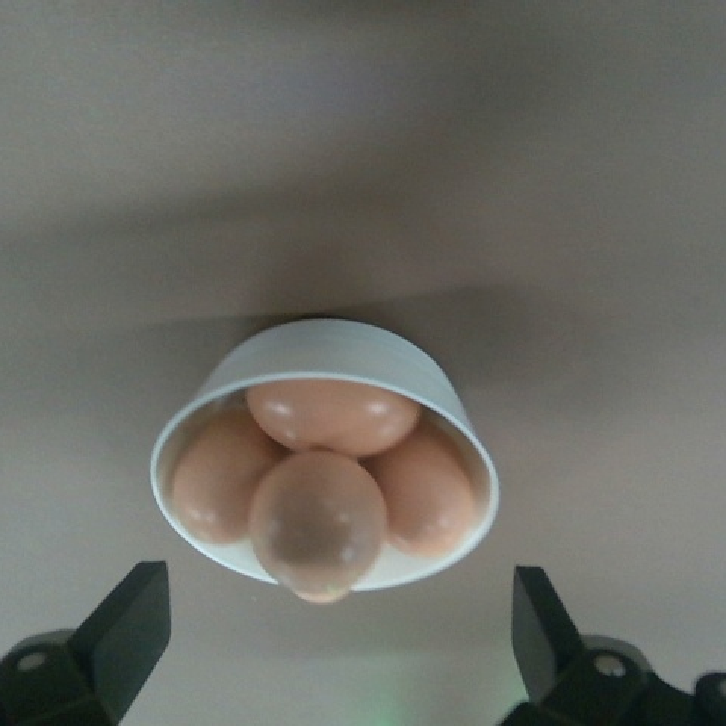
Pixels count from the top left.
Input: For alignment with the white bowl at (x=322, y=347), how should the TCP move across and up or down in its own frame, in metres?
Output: The gripper should go 0.008 metres left and 0.063 metres up.
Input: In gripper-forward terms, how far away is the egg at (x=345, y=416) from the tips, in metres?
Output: Around 0.024 metres to go.
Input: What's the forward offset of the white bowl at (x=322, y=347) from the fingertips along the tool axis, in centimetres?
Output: About 2.6 centimetres, forward only.
